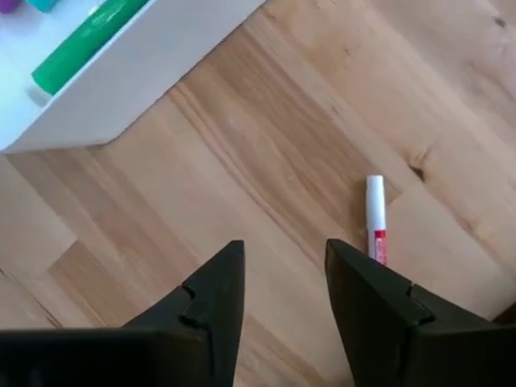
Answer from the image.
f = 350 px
> How far does the TCP still need to travel forward to reach the level of the red marker located at (374, 181)? Tell me briefly.
0.088 m in the pointing direction.
> Hey, is the hand aimed at the red marker located at (374, 181) to within about 0.02 m?
No.
> What direction, left or right, puts the gripper in line with the green marker located at (81, 37)? Tell me briefly.
Looks like left.
> If I'm looking through this camera, how far away is the green marker located at (81, 37)? Tell me briefly.
Somewhere near 0.191 m.
